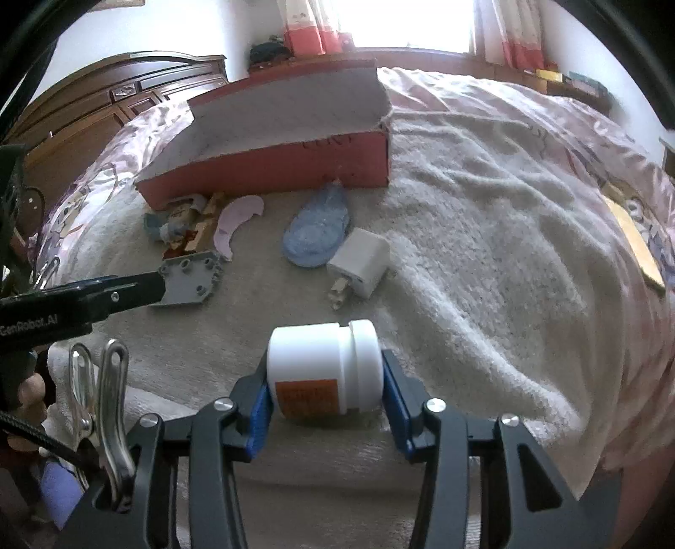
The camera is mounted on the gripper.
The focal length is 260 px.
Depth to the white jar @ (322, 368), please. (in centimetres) 8.8cm
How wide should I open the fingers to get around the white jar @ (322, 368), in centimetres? 4.2cm
